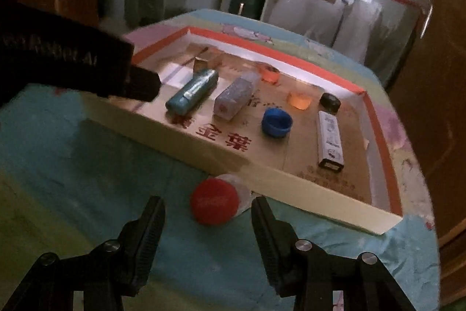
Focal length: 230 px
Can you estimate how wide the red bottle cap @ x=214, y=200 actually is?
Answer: Roughly 3.1 cm
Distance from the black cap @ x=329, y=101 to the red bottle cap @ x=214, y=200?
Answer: Roughly 22.5 cm
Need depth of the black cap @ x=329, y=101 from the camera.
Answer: Roughly 27.1 cm
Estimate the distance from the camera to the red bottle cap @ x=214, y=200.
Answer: Roughly 13.7 cm
